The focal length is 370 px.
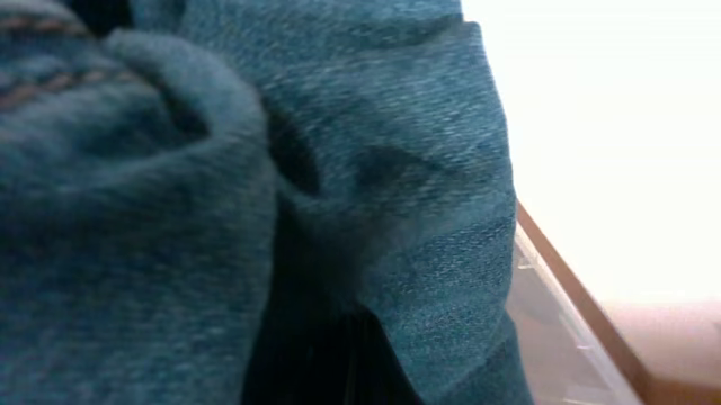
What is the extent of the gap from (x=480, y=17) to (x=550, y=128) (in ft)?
0.416

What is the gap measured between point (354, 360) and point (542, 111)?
13.00 inches

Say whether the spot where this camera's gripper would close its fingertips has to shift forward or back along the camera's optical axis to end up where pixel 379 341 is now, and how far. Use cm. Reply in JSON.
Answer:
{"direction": "back", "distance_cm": 1.9}

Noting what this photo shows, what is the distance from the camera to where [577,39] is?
0.272 metres

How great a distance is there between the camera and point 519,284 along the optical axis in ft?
1.302

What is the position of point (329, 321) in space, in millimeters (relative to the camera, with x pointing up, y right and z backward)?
(-27, -7, -85)

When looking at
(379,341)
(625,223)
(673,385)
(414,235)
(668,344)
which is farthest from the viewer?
(673,385)

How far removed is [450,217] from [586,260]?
467 millimetres

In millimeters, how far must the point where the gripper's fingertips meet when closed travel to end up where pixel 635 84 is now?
312

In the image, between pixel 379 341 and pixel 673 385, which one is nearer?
pixel 379 341

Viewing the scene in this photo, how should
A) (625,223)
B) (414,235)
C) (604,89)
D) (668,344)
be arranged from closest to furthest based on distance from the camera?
1. (414,235)
2. (604,89)
3. (625,223)
4. (668,344)

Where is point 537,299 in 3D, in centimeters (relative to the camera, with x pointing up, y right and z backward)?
(-11.0, 20.1, -41.6)

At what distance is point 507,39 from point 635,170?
183 millimetres

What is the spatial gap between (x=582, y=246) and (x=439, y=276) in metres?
0.440

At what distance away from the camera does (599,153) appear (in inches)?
13.53

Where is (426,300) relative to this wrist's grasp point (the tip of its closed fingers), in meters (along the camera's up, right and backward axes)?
(0.007, 0.019, -0.007)

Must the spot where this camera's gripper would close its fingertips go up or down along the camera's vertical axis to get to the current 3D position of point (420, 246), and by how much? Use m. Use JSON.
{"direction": "up", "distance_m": 0.022}

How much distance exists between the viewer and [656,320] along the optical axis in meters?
0.523

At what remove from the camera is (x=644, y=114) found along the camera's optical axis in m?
0.298

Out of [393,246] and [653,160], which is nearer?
[393,246]

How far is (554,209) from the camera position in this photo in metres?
0.424

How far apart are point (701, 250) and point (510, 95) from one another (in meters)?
0.280

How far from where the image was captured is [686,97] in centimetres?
27.6

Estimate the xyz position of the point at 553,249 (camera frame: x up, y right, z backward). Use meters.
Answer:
(-0.059, 0.249, -0.473)

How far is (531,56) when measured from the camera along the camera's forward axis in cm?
29.5

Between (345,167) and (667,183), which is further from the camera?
(667,183)

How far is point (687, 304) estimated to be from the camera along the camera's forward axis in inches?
18.37
